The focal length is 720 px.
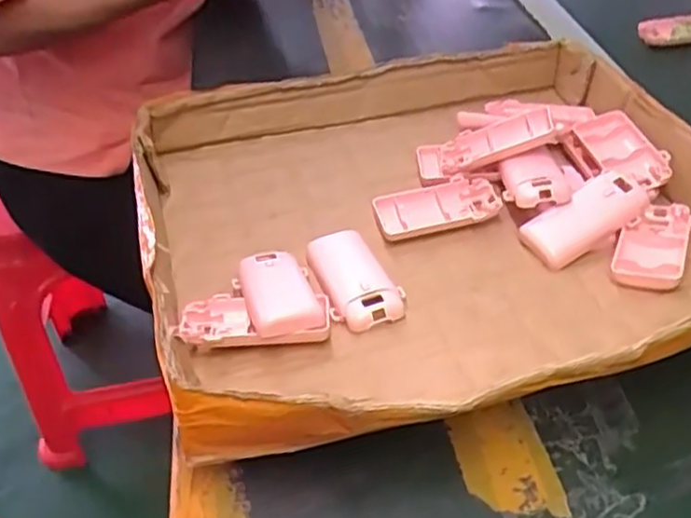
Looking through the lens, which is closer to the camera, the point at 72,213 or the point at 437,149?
the point at 437,149

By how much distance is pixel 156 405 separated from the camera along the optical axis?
3.781ft

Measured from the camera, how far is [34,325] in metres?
1.044

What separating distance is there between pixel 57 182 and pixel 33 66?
0.466 ft

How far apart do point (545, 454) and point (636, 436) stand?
0.180ft

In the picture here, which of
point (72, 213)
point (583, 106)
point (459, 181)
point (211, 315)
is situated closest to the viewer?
point (211, 315)

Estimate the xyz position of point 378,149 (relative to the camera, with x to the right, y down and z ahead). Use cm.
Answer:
(2.9, -9.6, 62.9)

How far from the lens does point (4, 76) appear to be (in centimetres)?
77.6

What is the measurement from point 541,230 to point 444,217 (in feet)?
0.237

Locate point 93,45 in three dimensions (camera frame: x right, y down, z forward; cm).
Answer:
(-24.6, -21.0, 72.0)

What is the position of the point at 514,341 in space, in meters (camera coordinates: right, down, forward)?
(0.107, 0.053, 0.453)

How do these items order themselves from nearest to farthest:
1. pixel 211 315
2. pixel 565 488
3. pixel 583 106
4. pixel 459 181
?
pixel 565 488 < pixel 211 315 < pixel 459 181 < pixel 583 106

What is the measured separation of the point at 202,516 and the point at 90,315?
1076mm

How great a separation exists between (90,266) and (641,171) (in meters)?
0.650

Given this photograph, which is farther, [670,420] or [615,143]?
[615,143]

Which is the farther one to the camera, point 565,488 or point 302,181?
point 302,181

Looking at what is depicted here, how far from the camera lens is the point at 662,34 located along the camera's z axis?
0.751 m

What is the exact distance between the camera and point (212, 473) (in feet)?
1.328

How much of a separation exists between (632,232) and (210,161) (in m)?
0.341

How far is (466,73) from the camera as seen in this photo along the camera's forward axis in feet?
2.166

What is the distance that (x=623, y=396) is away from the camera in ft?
1.397

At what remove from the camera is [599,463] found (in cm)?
39.5

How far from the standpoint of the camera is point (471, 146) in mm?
586
